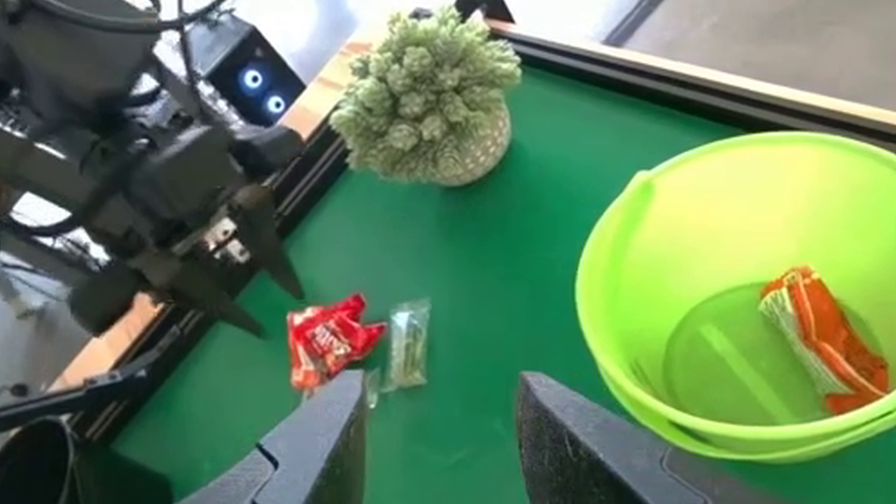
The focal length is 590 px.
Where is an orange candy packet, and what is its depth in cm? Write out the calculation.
Location: (797, 302)
Edge pixels: (801, 357), (849, 324)
Apparent size = √((849 - 801)² + (357 - 324)²) = 58 px
True size ≈ 3.1 cm
Distance from the camera = focal length · true size / apparent size = 590 · 3.1 / 58 = 31.5 cm
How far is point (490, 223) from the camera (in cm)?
49.4
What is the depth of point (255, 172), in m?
0.406
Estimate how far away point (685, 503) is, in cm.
6.2
